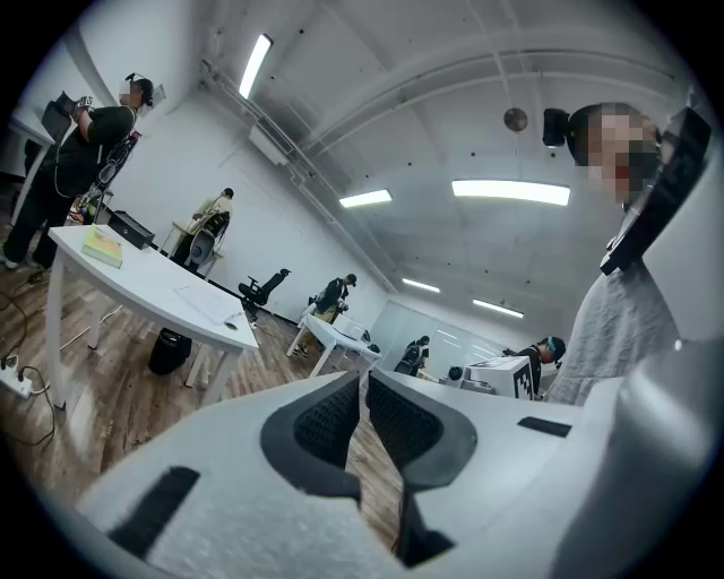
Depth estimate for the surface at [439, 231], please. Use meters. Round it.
~3.6 metres
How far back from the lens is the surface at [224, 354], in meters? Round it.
~0.6 metres
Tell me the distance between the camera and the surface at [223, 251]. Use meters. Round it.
~2.9 metres
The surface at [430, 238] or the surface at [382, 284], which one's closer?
The surface at [430, 238]
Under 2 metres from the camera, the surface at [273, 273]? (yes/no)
No
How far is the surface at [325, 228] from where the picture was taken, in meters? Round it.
~4.4 metres
